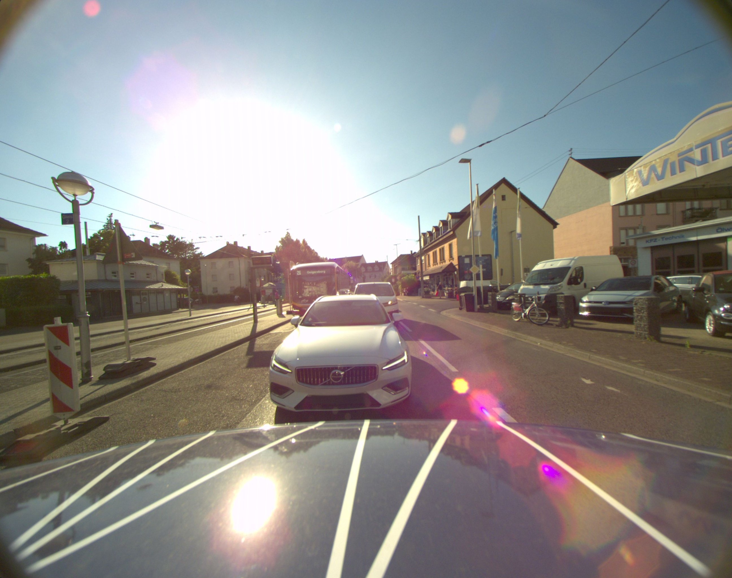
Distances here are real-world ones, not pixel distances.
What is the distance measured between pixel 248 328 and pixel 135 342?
3.90 m

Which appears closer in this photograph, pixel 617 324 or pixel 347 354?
pixel 347 354

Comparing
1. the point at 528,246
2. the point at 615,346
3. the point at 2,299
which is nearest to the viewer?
the point at 615,346

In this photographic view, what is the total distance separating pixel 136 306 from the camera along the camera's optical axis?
84.6 feet

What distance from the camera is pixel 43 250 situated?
100ft

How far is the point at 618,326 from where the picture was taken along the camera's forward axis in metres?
8.25

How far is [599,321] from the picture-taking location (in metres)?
9.26

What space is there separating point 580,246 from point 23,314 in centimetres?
5396

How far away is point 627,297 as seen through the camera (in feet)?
27.2

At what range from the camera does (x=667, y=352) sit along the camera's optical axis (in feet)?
17.4

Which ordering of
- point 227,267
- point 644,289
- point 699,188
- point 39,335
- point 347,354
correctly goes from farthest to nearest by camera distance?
point 227,267 → point 39,335 → point 644,289 → point 699,188 → point 347,354

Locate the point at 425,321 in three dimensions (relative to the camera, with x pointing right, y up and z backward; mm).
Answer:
(2806, -1442, -12528)

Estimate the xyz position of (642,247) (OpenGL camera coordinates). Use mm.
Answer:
(17755, 2862, -16563)

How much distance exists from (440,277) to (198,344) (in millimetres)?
31326

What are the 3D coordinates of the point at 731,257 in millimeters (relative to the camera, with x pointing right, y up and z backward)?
(17992, 1698, -12712)

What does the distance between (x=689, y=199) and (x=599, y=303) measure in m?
3.64

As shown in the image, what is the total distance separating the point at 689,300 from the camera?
7348mm

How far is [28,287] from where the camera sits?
18555mm

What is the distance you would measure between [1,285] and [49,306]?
9.87 feet

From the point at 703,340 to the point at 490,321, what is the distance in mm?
5712

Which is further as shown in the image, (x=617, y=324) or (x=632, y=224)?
(x=632, y=224)

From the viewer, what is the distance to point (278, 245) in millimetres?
58087
